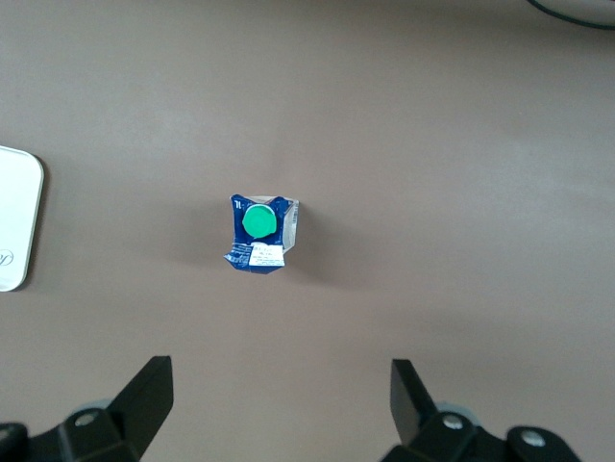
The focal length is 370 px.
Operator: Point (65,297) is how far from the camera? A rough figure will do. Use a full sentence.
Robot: The estimated depth of point (65,297) from the camera is 0.59 meters.
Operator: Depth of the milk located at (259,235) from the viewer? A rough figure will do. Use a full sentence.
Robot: From the lens, the milk located at (259,235) is about 0.38 meters away.
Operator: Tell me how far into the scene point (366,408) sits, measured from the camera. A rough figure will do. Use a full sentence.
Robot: The camera is separated from point (366,408) by 0.60 meters.
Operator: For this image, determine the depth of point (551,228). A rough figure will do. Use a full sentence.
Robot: Along the camera's viewing axis, point (551,228) is 0.57 meters out.
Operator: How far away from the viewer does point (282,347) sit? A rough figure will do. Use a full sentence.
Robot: The camera is separated from point (282,347) by 0.59 meters.
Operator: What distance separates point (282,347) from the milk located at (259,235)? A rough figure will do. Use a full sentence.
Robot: In the real scene, point (282,347) and the milk located at (259,235) are separated by 0.28 meters, point to point.
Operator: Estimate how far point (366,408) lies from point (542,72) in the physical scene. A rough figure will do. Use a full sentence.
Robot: A string stretched from point (542,72) to point (366,408) would measure 0.58 meters.
